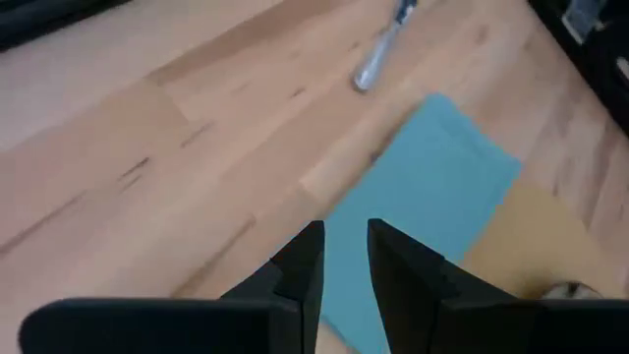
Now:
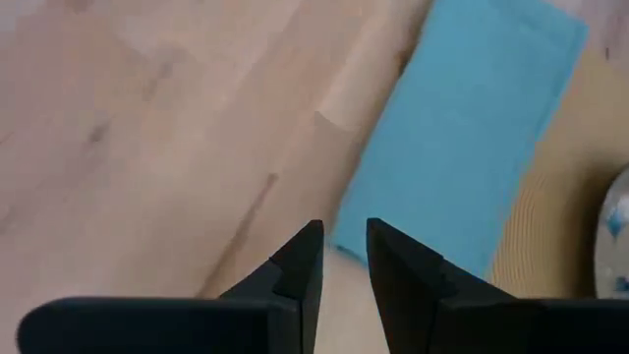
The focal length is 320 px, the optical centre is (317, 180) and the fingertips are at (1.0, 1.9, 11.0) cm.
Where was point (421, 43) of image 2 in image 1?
[392, 144]
